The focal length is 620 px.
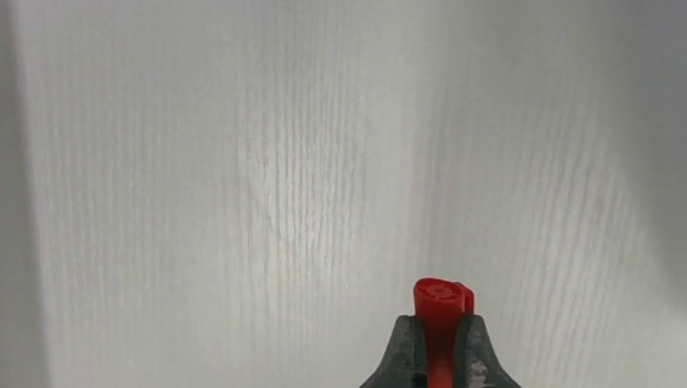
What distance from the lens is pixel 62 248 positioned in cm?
25.2

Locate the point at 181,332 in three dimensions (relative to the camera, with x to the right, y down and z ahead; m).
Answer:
(-0.063, 0.056, 0.254)

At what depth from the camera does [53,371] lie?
0.263 m

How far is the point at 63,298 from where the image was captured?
25.6 centimetres

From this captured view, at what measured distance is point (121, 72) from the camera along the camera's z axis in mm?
235

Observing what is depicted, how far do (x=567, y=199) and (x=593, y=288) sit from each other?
0.127 ft

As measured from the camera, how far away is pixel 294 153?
9.25 inches

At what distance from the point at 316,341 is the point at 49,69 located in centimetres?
13.5

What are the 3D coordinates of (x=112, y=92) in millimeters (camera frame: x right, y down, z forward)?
(-79, -35, 237)

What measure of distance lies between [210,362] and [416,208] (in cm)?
10.5

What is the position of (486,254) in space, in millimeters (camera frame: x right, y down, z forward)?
(56, 23, 235)

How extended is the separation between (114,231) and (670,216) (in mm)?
213

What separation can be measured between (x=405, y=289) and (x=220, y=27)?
4.54 inches

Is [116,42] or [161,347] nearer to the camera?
[116,42]

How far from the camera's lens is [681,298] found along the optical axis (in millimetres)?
230

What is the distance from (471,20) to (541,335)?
4.92 inches

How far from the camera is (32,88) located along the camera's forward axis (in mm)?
240

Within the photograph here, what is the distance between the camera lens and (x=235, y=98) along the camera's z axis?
233mm

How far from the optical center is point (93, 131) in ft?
0.790

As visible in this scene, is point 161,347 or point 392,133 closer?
point 392,133
